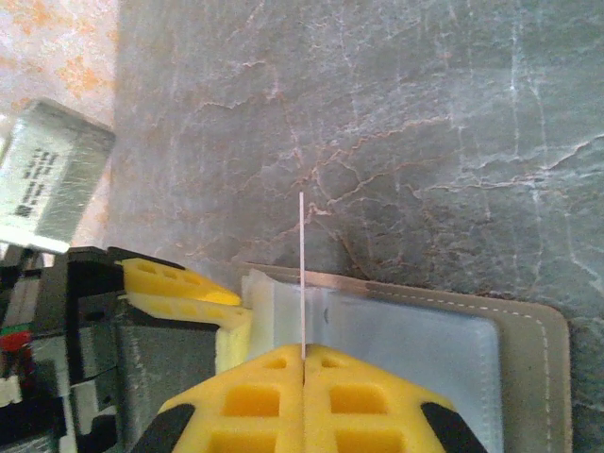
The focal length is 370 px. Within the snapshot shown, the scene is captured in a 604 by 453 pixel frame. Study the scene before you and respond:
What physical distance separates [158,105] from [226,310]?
0.814 ft

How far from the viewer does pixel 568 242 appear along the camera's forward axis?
85 millimetres

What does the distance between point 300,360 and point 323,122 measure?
103 millimetres

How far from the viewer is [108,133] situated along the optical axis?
0.365ft

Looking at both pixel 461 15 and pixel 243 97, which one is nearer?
pixel 461 15

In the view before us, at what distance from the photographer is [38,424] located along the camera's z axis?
107 millimetres

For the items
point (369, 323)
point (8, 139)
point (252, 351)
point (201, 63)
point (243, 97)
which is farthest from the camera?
point (201, 63)

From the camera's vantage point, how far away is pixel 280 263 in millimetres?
178

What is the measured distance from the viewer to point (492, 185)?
0.324ft

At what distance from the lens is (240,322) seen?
0.513ft

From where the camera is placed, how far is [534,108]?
0.298ft

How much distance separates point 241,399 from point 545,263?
77mm

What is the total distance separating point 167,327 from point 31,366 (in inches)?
1.53

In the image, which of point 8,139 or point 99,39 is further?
point 99,39

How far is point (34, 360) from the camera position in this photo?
0.348 ft

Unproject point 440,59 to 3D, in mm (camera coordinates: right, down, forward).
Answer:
(41, -50, 111)

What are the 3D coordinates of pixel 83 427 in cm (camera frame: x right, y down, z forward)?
(-7.9, 7.2, 12.9)

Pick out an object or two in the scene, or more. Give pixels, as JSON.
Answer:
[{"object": "thin credit card", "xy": [302, 274]}]
